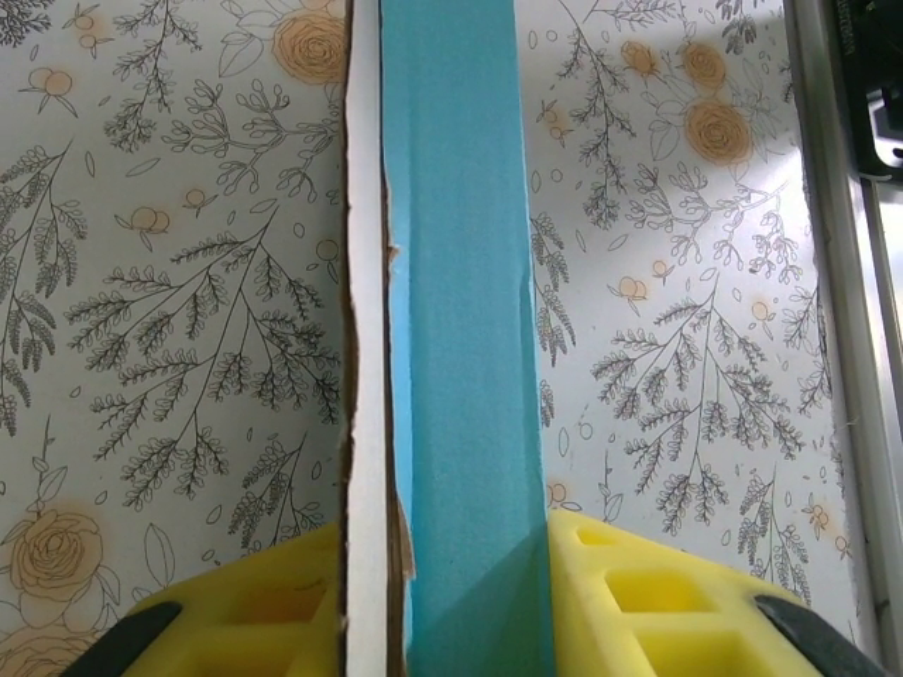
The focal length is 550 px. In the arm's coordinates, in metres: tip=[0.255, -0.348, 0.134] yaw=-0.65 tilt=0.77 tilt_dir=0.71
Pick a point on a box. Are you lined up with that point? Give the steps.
Box: pixel (460, 282)
Spot straight below the gripper: (466, 540)
Error right in the picture ≈ -0.005 m
Error up in the picture ≈ 0.038 m
Picture right, in the arm's axes = (cos(yaw), sin(yaw)) = (cos(-0.65), sin(-0.65)) = (0.796, -0.605)
Picture up, in the arm's axes = (-sin(yaw), cos(yaw)) = (0.605, 0.796)
Move = error right × picture right + error up × picture up = -0.005 × (0.796, -0.605) + 0.038 × (0.605, 0.796) = (0.019, 0.033) m
Target = tip + move = (0.255, -0.348) + (0.019, 0.033) = (0.274, -0.315) m
Distance to move = √(0.019² + 0.033²) = 0.038 m
Lined up (within 0.02 m)? 0.038 ≥ 0.02, so no
